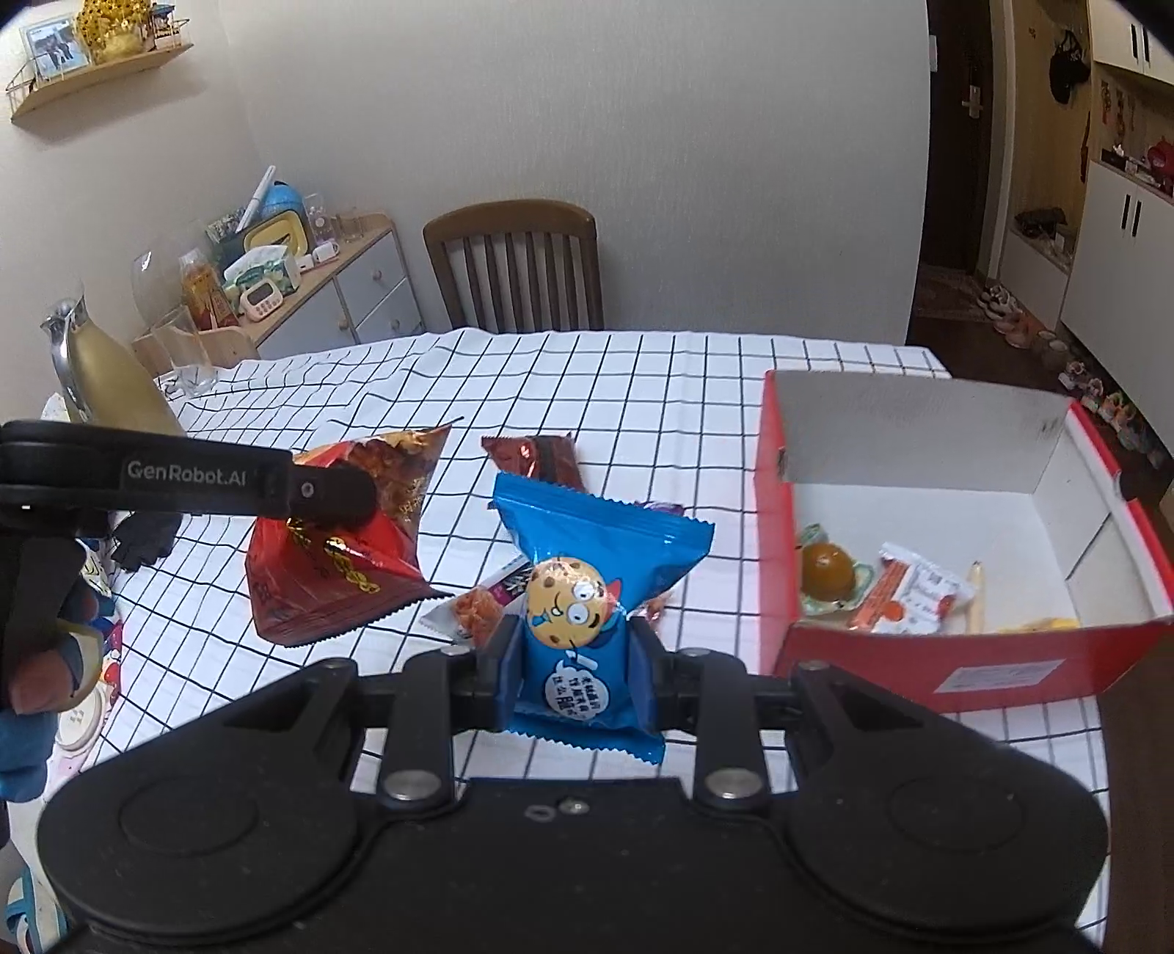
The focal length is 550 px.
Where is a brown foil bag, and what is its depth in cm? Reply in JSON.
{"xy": [540, 459], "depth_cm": 39.5}
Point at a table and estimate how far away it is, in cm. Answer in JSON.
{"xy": [661, 412], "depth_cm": 49.5}
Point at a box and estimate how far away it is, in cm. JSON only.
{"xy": [954, 661], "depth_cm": 21.0}
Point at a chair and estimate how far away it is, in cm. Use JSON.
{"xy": [518, 268], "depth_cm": 116.8}
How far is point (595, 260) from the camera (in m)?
1.030
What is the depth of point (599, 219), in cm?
108.8
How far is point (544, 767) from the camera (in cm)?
28.4
